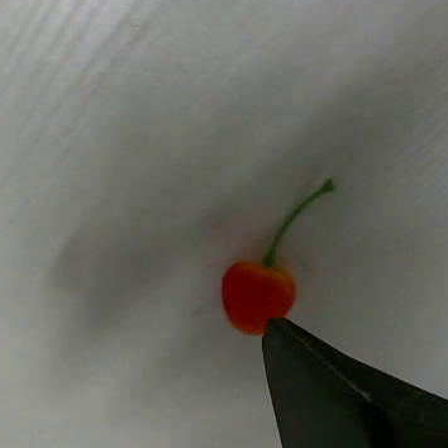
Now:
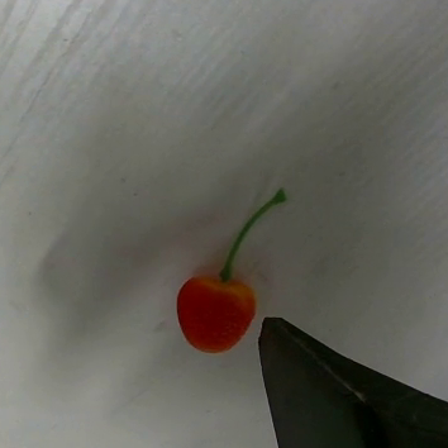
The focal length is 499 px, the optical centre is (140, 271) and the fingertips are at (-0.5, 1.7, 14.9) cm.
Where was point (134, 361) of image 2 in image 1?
[167, 345]
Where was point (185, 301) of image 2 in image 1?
[230, 284]
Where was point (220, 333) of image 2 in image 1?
[264, 316]
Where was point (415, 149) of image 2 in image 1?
out of view
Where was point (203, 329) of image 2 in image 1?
[246, 312]
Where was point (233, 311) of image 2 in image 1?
[277, 296]
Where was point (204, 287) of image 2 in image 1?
[249, 272]
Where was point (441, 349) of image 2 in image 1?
out of view
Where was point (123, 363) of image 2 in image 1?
[155, 347]
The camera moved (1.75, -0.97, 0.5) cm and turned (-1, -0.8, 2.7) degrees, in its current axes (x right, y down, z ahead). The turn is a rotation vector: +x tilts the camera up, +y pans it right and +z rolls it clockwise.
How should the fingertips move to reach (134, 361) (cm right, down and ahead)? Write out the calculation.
Same point in image 1: (167, 345)
Lens distortion: small
With the camera's turn undone = (167, 345) rotated by (1, 0.8, -2.7) degrees = (177, 335)
Shift in x = 177 - 134 = 43 px
Pixels from centre = 177 - 140 = 37 px
Depth = (focal length * move right - pixels from centre * move ahead) / shift = (499 * 1.75 - 37 * 0.5) / 43 = (873.25 - 18.5) / 43 = 854.75 / 43 = 19.9 cm
Right of the camera = (x - centre x) * depth / focal length = (134 - 140) * 19.9 / 499 = -0.2 cm
Down from the camera = (y - centre y) * depth / focal length = (361 - 271) * 19.9 / 499 = 3.6 cm
From the fingertips = (right, down, depth) - fingertips = (-0.2, 3.6, 19.9) - (-0.5, 1.7, 14.9) = (0.3, 1.9, 5.0) cm
Is that point where the fingertips would close? no
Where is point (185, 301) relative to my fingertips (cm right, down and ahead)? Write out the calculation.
Same point in image 1: (230, 284)
Lens distortion: small
With the camera's turn undone = (230, 284) rotated by (1, 0.8, -2.7) degrees = (237, 271)
Shift in x = 237 - 185 = 52 px
Pixels from centre = 237 - 140 = 97 px
Depth = (focal length * move right - pixels from centre * move ahead) / shift = (499 * 1.75 - 97 * 0.5) / 52 = (873.25 - 48.5) / 52 = 824.75 / 52 = 15.9 cm
Right of the camera = (x - centre x) * depth / focal length = (185 - 140) * 15.9 / 499 = 1.4 cm
Down from the camera = (y - centre y) * depth / focal length = (301 - 271) * 15.9 / 499 = 1.0 cm
From the fingertips = (right, down, depth) - fingertips = (1.4, 1.0, 15.9) - (-0.5, 1.7, 14.9) = (1.9, -0.7, 1.0) cm
Is that point where the fingertips would close? maybe
